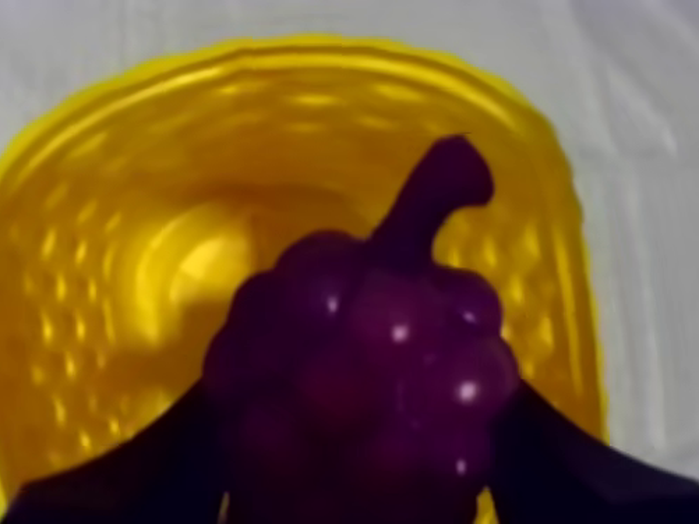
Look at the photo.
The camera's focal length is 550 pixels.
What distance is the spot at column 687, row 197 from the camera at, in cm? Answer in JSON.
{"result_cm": 26.3}
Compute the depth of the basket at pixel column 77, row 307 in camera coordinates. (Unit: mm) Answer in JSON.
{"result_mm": 171}
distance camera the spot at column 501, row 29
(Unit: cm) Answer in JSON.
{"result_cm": 25.4}
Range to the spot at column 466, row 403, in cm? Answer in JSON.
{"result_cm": 9.2}
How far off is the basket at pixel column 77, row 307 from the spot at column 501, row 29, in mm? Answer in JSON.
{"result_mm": 235}
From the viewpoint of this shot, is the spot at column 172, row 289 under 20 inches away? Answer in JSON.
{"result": true}
